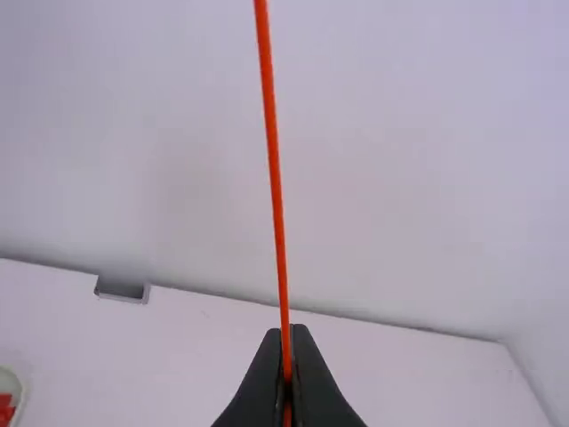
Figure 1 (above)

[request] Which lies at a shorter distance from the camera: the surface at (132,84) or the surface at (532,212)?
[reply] the surface at (132,84)
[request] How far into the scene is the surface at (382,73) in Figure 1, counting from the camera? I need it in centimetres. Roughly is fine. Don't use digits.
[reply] thirty-four centimetres
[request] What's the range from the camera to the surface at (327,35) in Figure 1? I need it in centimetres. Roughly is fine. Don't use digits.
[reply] thirty-one centimetres
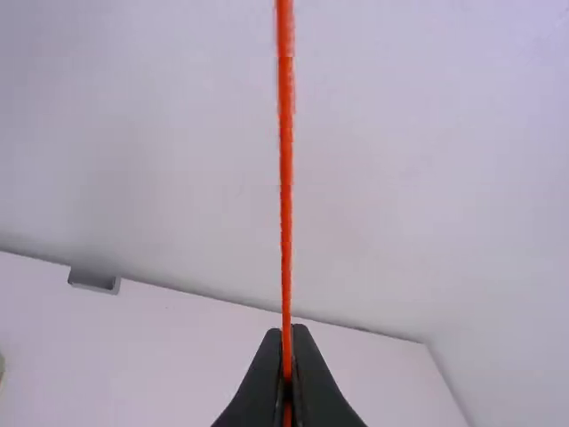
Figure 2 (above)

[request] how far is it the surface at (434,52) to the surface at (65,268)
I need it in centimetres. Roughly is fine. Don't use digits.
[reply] fifty-five centimetres
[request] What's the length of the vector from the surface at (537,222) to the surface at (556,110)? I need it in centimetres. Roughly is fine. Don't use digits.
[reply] twenty-seven centimetres
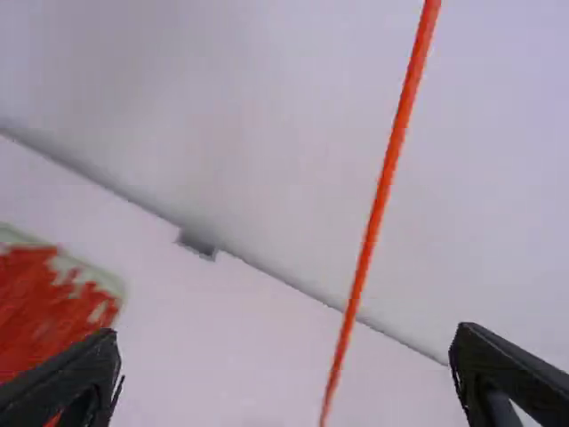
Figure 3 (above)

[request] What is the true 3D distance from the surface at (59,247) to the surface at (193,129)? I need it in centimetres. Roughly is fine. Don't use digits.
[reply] twenty-one centimetres
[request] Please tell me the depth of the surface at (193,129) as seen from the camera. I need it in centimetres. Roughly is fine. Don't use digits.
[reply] forty-five centimetres
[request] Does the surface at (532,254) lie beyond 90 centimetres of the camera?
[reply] no
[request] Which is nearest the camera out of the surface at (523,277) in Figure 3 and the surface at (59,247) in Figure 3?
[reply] the surface at (59,247) in Figure 3
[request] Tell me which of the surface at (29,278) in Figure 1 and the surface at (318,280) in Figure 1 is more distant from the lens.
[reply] the surface at (318,280) in Figure 1
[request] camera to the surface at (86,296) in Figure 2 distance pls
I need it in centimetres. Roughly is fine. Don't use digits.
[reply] forty-six centimetres
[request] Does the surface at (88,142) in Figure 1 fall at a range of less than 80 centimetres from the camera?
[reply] yes
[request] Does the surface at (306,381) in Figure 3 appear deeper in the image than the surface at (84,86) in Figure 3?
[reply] yes
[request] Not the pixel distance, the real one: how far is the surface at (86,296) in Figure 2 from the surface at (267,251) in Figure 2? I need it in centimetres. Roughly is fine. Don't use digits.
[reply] twenty-six centimetres
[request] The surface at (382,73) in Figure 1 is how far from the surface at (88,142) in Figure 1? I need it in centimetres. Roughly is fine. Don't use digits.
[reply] thirty centimetres
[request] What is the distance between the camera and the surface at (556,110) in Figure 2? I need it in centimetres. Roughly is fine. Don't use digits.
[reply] fifty-two centimetres
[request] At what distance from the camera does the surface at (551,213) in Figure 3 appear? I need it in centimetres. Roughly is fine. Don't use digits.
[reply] fifty centimetres
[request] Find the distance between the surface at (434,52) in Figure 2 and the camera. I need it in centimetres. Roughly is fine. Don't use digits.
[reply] forty-two centimetres
